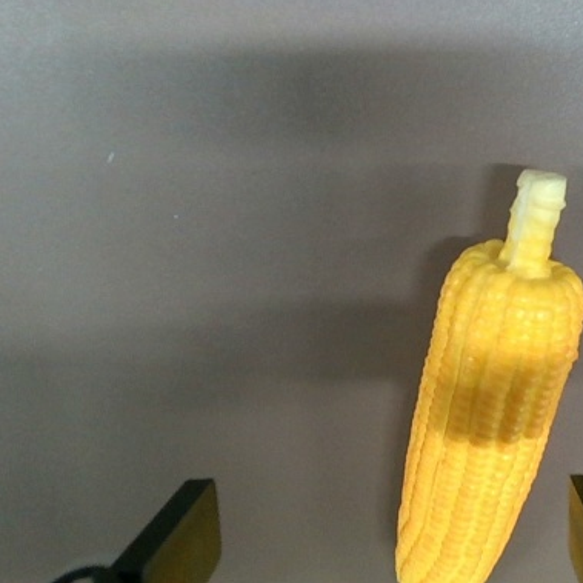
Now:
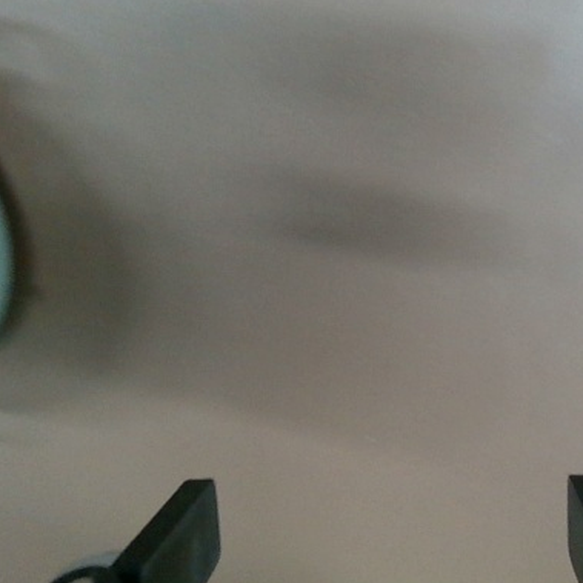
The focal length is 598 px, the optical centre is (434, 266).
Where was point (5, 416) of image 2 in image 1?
out of view
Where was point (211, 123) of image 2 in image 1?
out of view
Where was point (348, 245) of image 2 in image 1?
out of view
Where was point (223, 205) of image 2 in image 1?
out of view
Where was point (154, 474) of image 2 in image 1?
out of view
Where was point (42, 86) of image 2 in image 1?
out of view
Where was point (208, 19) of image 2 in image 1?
out of view
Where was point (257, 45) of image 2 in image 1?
out of view
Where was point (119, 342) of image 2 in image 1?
out of view
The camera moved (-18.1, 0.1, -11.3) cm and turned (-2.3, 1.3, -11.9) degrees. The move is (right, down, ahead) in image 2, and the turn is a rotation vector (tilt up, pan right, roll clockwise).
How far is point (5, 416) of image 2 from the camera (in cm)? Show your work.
Same point in image 1: out of view, so can't triangulate
Depth by eye ≈ 46.1 cm
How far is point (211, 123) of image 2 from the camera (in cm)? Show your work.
Same point in image 1: out of view, so can't triangulate
Depth by eye ≈ 35.4 cm
